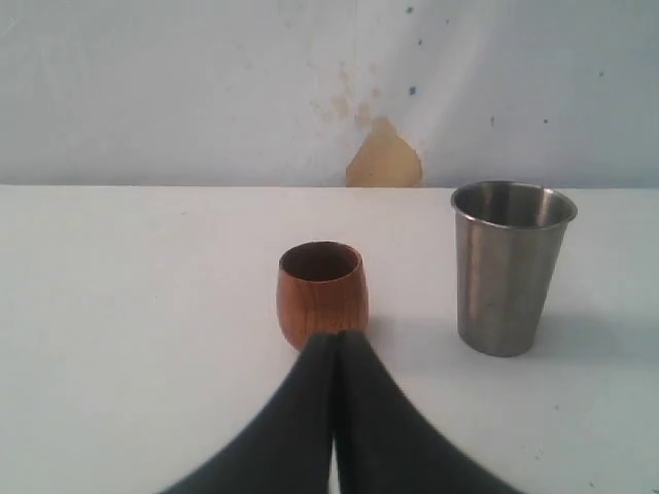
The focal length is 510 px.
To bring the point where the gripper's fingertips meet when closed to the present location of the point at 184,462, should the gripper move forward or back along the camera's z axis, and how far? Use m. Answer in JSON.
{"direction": "forward", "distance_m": 0.207}

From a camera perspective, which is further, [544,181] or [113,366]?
[544,181]

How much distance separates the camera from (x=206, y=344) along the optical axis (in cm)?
43.5

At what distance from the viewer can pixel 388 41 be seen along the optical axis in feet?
2.29

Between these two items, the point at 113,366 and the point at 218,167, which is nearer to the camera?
the point at 113,366

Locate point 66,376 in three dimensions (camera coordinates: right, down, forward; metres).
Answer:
(-0.207, 0.120, 0.406)

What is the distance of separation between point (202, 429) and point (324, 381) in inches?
11.58

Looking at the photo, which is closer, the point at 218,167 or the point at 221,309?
the point at 221,309

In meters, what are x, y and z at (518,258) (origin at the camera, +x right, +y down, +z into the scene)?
(0.132, 0.024, 0.353)

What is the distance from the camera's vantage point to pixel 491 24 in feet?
2.22

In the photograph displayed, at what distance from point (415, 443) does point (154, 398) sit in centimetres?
35.3

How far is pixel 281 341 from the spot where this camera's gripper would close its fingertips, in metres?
0.33

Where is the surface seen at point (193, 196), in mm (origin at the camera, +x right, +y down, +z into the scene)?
(-203, -43, 764)

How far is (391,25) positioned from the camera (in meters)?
0.69

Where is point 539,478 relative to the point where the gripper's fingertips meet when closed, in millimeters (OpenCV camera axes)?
(123, 118, 184)

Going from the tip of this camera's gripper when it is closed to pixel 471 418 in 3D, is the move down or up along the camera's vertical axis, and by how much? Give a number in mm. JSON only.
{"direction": "down", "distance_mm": 100}

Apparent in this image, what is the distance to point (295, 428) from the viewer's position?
0.247ft

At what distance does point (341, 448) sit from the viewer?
0.10m

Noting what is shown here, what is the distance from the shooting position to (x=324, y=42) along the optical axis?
0.70 meters

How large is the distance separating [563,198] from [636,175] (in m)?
0.45

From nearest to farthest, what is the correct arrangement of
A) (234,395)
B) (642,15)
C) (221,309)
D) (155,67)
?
(234,395) → (221,309) → (642,15) → (155,67)

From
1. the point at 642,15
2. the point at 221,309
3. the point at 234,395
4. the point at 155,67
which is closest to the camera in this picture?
the point at 234,395

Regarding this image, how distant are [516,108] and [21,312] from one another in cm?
65.4

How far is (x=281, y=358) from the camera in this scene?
0.41 metres

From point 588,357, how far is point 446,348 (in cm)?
10.7

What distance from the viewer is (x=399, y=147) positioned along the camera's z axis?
763 mm

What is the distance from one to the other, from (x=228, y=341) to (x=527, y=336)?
24.5 centimetres
